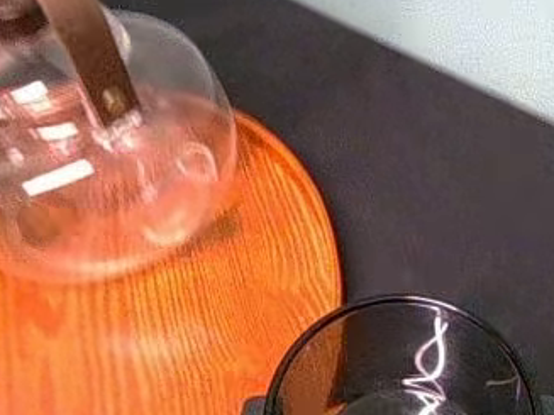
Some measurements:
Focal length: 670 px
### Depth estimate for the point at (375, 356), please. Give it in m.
0.192

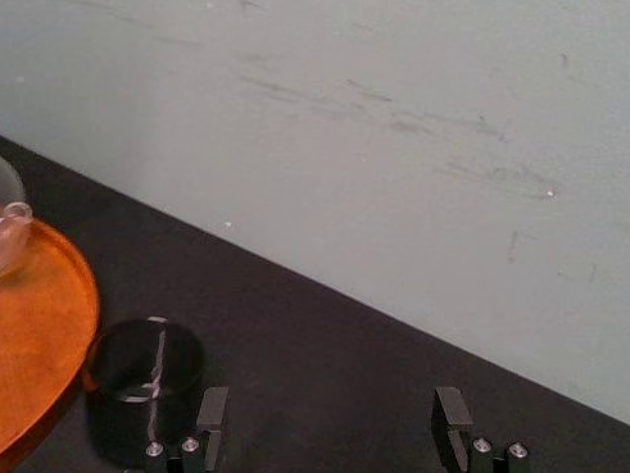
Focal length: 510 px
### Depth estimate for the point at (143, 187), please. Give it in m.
0.535

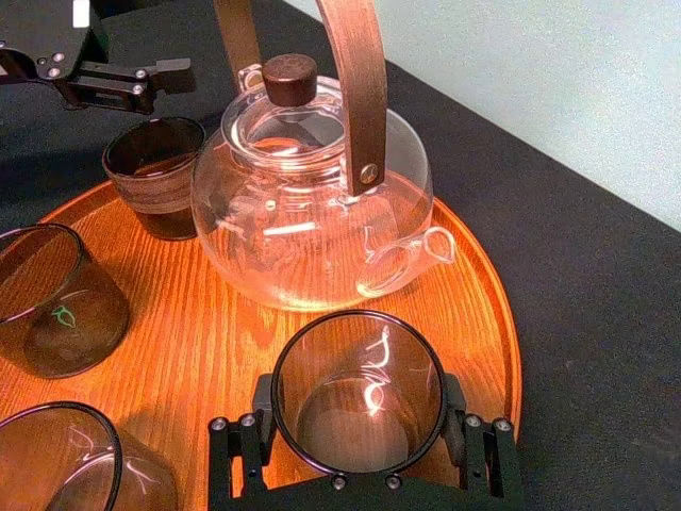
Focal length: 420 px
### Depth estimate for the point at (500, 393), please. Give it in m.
0.210

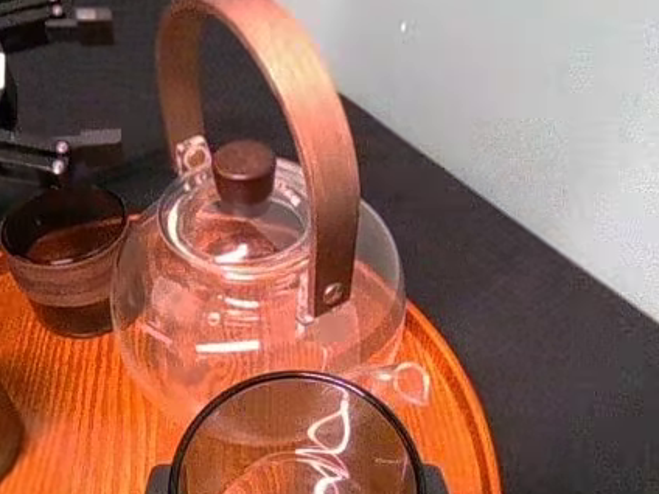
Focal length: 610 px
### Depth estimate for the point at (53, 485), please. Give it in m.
0.266

